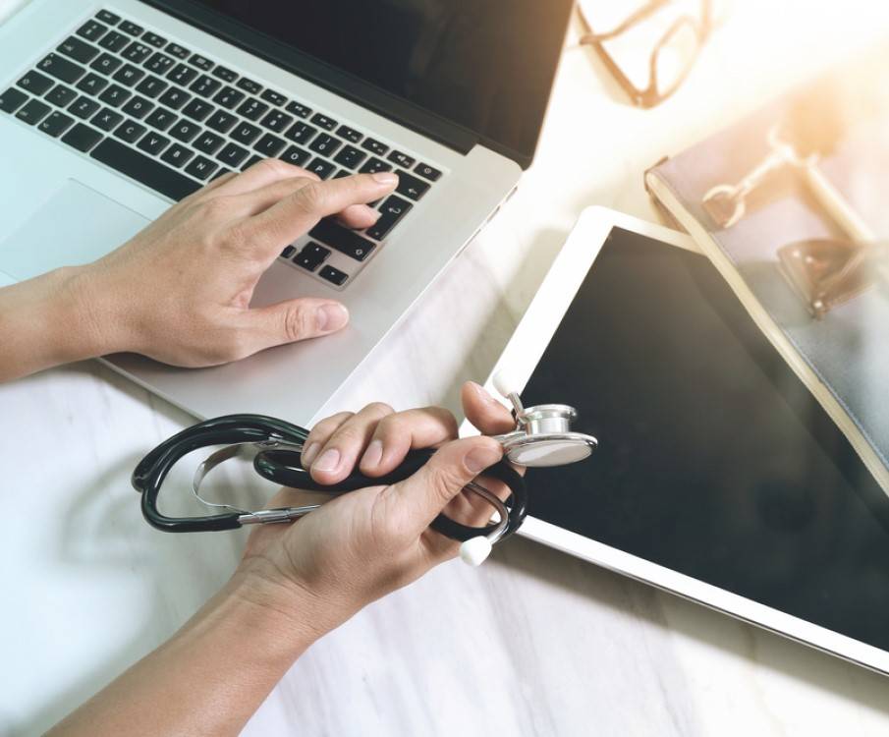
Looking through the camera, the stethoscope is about 63.9 cm away.
